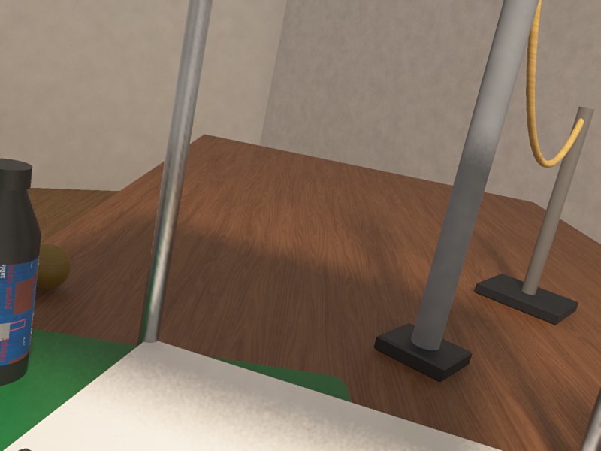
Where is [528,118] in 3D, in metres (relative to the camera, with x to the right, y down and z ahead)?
(0.221, -0.104, 0.602)

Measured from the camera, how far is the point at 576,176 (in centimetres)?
250.2

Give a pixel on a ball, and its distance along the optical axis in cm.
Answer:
(52, 267), 53.6 cm

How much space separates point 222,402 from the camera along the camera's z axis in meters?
0.425

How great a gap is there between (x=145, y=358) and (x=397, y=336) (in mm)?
237

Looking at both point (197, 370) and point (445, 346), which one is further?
point (445, 346)

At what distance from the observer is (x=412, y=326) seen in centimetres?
61.0

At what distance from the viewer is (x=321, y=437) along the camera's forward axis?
40.8cm

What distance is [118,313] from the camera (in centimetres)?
53.9

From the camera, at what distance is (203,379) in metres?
0.449

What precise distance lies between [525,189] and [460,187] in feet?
7.582

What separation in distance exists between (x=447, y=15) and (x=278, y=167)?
1.975 metres

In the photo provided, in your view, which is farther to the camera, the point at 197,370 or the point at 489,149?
the point at 489,149

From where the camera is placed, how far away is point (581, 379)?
607 millimetres

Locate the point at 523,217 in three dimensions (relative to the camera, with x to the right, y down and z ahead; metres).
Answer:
(0.518, -0.018, 1.442)

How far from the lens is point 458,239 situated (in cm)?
53.7
